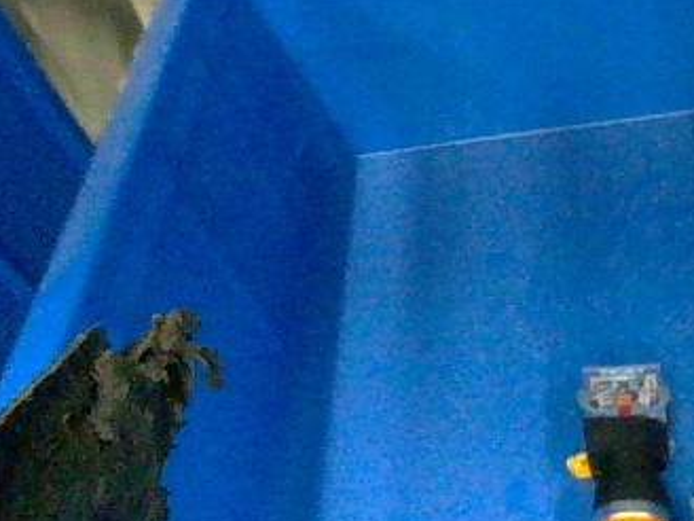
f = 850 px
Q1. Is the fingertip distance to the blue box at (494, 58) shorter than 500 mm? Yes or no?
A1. yes

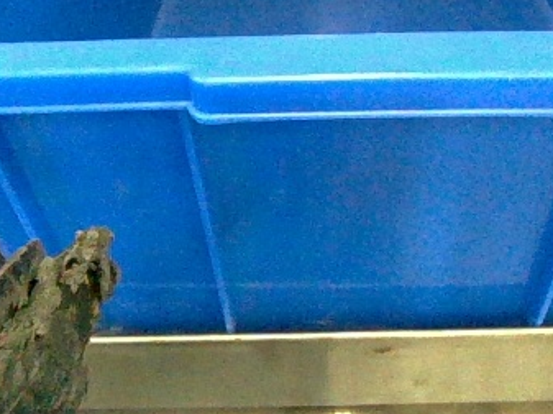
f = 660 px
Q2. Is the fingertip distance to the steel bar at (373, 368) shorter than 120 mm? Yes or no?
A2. no

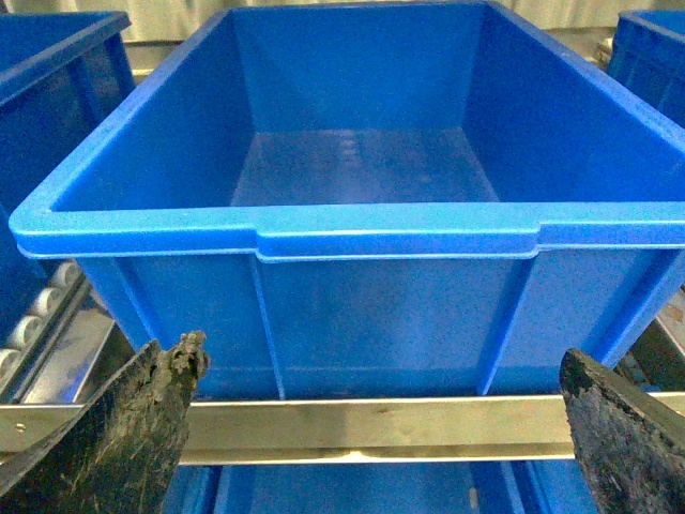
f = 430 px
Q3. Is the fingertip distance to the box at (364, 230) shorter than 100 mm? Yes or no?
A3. yes

